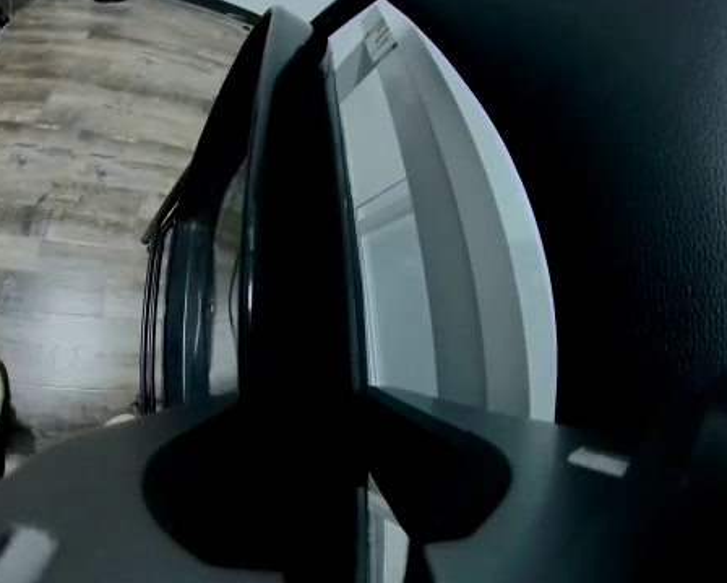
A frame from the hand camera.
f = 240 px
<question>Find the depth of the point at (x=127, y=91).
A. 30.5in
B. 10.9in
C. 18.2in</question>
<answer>C. 18.2in</answer>
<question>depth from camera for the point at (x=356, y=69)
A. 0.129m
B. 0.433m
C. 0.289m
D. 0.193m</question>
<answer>C. 0.289m</answer>
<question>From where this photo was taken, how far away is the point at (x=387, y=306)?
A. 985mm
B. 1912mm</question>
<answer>A. 985mm</answer>
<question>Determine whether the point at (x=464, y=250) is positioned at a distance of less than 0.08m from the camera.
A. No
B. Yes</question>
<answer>A. No</answer>
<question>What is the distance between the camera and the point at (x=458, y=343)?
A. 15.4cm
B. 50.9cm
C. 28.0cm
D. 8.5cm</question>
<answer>A. 15.4cm</answer>
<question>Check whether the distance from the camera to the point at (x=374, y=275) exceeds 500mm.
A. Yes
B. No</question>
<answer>A. Yes</answer>
